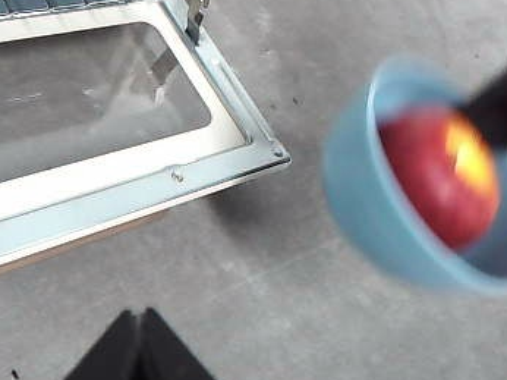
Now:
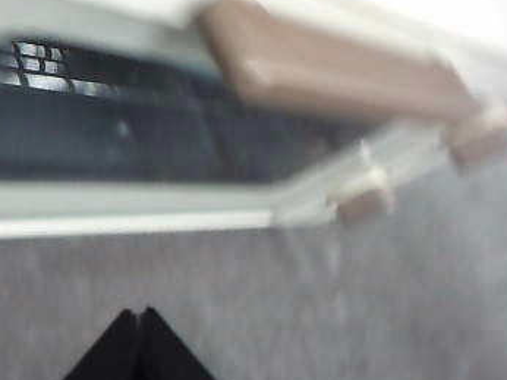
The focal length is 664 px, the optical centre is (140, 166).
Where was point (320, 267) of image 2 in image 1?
[251, 27]
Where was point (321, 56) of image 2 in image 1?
out of view
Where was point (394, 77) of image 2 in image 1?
out of view
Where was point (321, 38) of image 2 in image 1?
out of view
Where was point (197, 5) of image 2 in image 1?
out of view
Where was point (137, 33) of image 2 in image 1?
out of view
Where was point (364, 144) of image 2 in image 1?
out of view
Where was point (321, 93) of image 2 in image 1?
out of view
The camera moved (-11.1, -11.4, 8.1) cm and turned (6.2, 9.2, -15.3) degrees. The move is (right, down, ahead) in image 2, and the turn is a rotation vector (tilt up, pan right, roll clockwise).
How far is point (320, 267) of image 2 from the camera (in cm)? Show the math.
In image 1: (251, 27)
Lens distortion: small
Without the rotation = (251, 27) rotated by (-6.2, -9.2, 15.3) degrees = (166, 121)
Disparity in x = 166 − 320 = -154 px
Pixels from centre = 166 − 140 = 26 px
Depth = (focal length × move right − pixels from centre × move ahead) ÷ disparity = (664 × (-11.1) − 26 × 8.1) ÷ (-154) = (-7370.4 − 210.6) ÷ (-154) = -7581 ÷ (-154) = 49.2 cm
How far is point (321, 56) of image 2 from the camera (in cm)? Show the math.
In image 1: out of view, so can't triangulate
Estimated depth ≈ 18.2 cm
